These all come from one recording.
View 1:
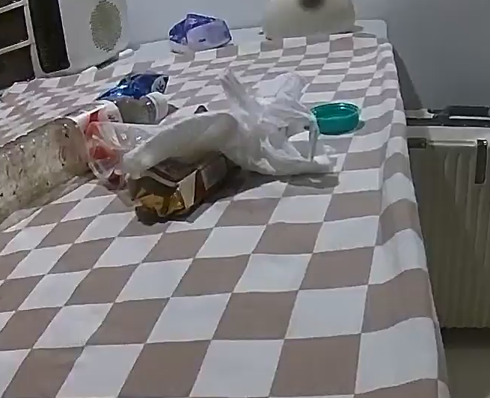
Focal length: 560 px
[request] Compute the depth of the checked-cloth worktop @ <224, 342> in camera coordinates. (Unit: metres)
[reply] approximately 0.281 m
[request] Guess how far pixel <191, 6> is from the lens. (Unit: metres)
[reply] approximately 1.267 m
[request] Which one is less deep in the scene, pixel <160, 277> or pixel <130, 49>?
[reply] pixel <160, 277>
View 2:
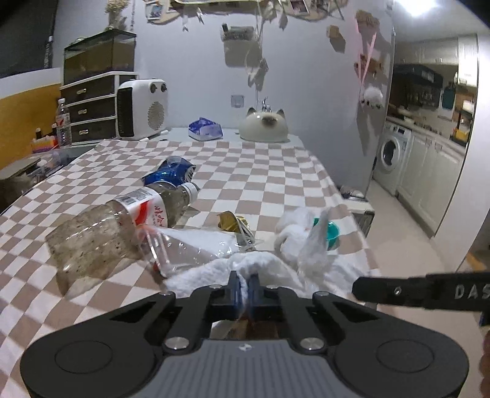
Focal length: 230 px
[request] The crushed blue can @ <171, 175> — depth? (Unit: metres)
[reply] approximately 0.347 m
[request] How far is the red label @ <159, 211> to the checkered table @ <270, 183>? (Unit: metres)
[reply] approximately 0.247 m
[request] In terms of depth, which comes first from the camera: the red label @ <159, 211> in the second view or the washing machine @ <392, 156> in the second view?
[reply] the red label
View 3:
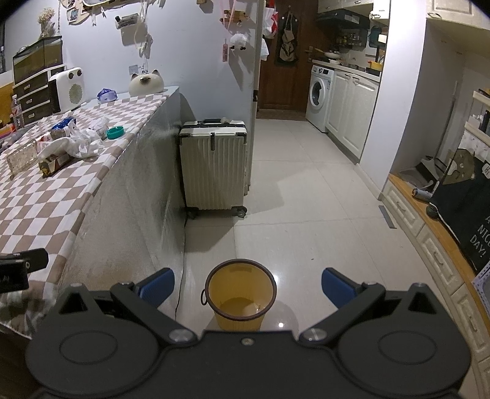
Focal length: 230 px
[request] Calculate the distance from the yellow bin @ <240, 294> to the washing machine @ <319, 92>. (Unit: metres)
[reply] approximately 2.648 m
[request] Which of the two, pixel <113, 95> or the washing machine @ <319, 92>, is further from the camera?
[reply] the washing machine @ <319, 92>
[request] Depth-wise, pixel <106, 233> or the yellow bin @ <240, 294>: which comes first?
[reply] pixel <106, 233>
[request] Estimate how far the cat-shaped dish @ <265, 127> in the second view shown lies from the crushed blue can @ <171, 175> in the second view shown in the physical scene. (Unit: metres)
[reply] approximately 0.489 m
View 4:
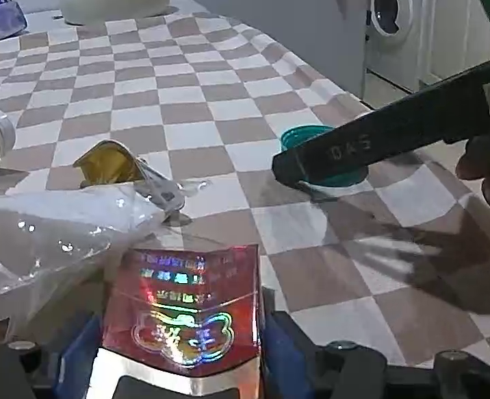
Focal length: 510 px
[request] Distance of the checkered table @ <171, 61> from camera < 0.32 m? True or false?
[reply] false
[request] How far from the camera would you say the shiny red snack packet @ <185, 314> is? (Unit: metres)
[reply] approximately 0.147 m
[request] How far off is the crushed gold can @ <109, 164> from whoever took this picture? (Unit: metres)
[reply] approximately 0.266 m
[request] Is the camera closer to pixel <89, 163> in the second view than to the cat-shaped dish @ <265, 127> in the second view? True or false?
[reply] true
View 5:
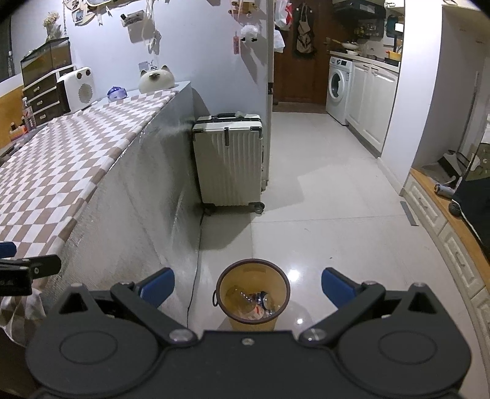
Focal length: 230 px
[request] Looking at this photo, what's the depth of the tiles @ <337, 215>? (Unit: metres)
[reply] approximately 1.347 m
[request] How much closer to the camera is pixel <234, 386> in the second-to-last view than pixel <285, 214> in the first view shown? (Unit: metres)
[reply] 0.268 m
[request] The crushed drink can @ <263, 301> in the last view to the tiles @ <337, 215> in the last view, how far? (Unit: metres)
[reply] approximately 0.768 m
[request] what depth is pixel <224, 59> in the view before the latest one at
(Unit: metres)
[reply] approximately 0.518 m
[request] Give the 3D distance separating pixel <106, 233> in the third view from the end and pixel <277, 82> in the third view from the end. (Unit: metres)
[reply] approximately 3.263 m
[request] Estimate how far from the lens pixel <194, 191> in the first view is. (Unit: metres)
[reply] approximately 0.425 m
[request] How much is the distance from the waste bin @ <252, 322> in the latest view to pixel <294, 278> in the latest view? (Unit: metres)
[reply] approximately 0.451 m
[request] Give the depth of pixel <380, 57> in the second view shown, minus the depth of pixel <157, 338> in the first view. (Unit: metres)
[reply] 0.366 m
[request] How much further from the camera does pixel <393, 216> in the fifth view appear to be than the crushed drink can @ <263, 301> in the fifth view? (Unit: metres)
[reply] approximately 0.464 m
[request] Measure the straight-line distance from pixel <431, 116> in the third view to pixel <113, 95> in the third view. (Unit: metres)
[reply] approximately 1.999 m
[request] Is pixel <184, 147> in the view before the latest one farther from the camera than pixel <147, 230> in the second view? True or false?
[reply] true
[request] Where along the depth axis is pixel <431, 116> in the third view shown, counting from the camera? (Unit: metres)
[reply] approximately 1.151 m
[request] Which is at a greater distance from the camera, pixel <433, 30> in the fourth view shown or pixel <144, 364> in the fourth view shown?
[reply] pixel <433, 30> in the fourth view shown
